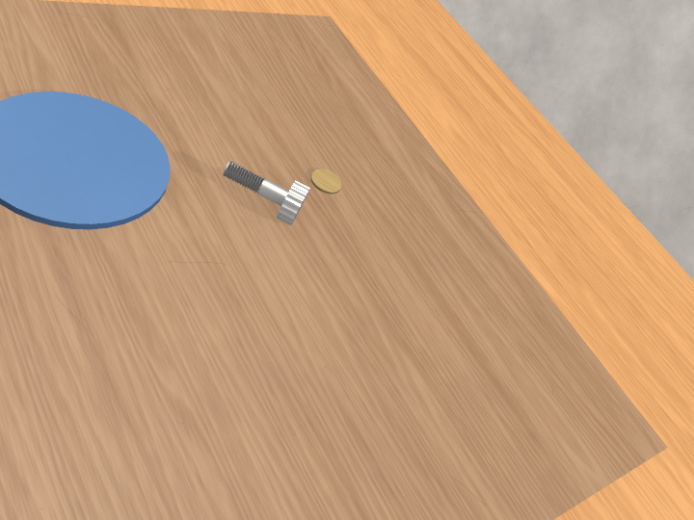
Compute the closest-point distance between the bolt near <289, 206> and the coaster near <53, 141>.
1.1in
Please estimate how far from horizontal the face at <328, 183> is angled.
0°
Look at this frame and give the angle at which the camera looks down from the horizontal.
43°
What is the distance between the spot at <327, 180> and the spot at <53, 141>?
6.2in
